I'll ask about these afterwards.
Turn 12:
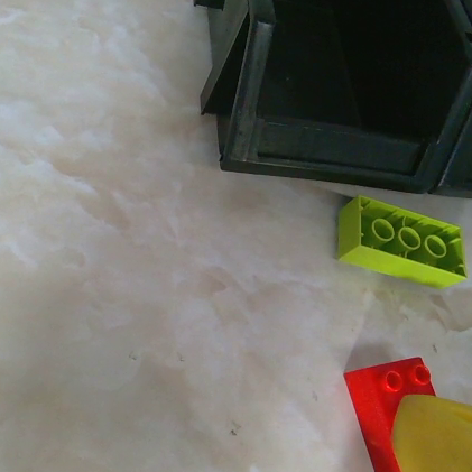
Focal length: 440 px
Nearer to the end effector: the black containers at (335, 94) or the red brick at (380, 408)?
The red brick.

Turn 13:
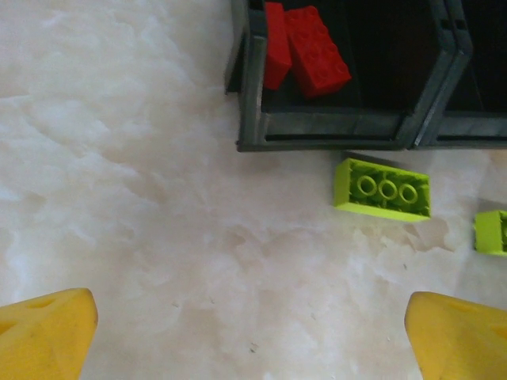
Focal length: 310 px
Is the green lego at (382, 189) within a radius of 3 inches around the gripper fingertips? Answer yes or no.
No.

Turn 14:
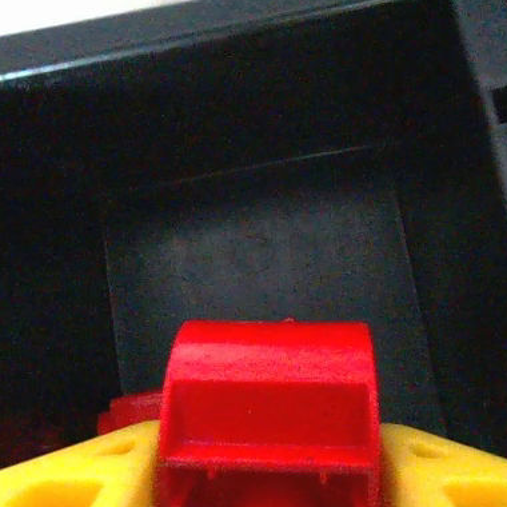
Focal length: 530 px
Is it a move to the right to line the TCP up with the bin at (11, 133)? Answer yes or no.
No.

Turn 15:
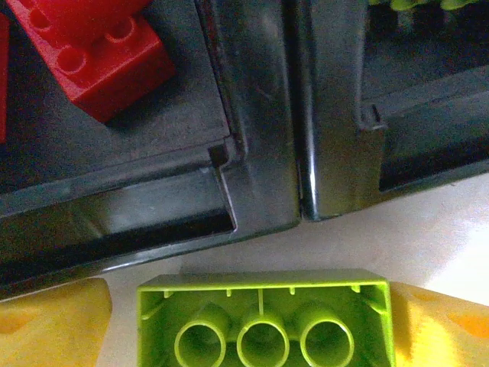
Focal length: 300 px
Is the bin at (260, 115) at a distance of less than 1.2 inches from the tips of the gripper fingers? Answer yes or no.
No.

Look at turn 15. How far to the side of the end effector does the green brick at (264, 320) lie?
0.2 inches right.

